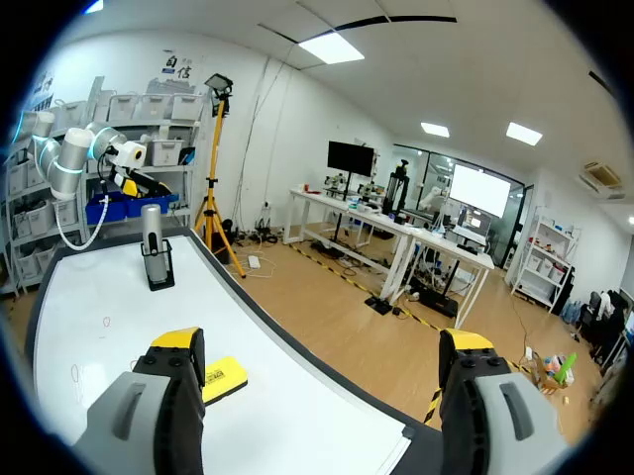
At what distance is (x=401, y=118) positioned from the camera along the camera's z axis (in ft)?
12.43

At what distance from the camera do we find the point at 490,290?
8.220ft

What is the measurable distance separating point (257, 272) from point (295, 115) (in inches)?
93.09

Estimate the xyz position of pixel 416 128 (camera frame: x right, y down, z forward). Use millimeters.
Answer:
(2245, -2714, 4071)

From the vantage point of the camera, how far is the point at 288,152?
292.1cm

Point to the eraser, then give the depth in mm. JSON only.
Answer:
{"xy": [224, 379], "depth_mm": 226}

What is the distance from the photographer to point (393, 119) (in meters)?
4.00

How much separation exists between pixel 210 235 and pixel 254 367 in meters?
1.78

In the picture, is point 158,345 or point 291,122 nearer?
point 158,345

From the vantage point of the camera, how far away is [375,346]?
1350mm

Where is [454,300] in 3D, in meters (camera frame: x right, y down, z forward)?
(1.527, 0.674, 2.003)

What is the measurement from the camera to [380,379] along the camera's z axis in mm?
1069

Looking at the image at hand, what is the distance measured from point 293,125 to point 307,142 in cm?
40.8

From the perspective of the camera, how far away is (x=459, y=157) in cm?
427.1

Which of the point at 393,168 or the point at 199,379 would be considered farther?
the point at 393,168

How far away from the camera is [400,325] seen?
1.62m

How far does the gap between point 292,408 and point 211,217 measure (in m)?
1.86

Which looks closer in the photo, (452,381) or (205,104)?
(452,381)
